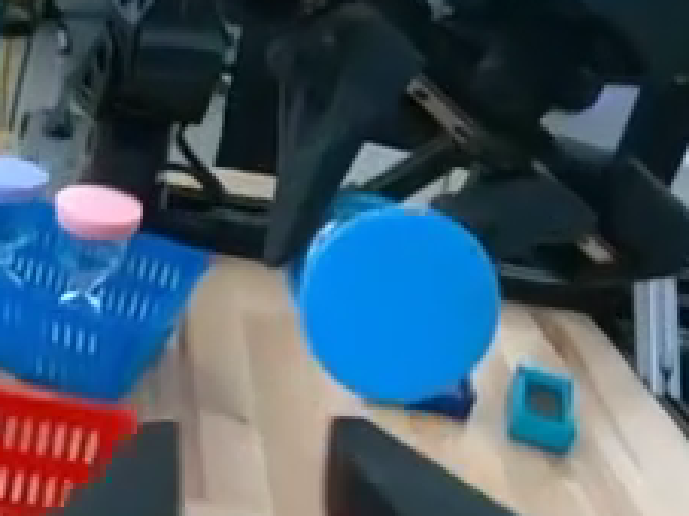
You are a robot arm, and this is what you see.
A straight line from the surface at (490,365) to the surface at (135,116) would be 29 cm long.
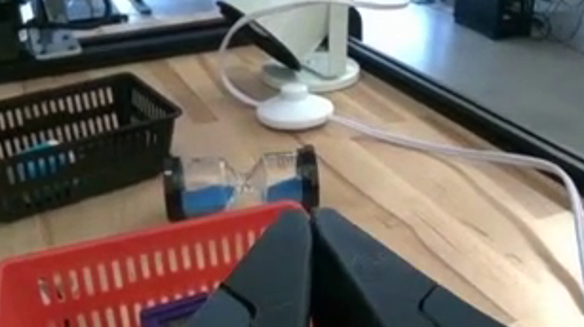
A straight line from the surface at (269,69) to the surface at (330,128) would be 14 cm long.
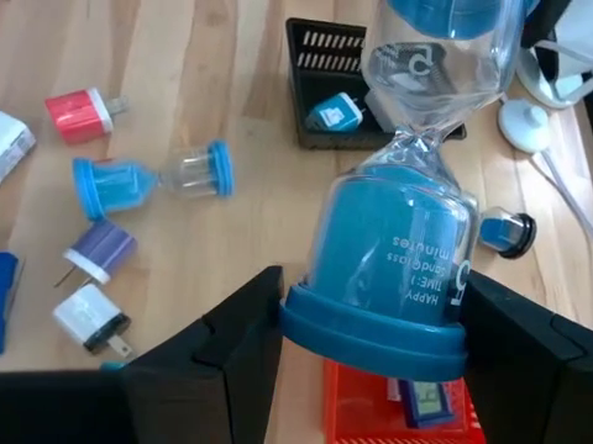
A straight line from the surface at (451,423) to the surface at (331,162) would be 24 cm long.
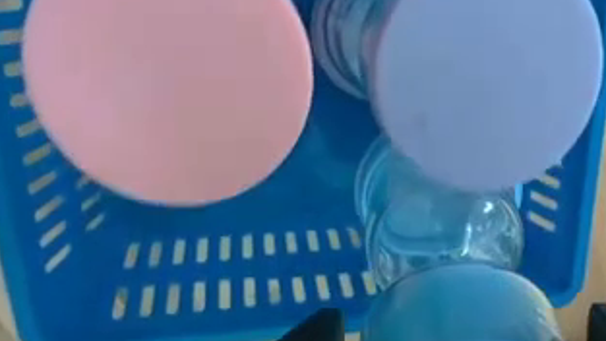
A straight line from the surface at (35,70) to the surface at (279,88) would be 4 cm long.
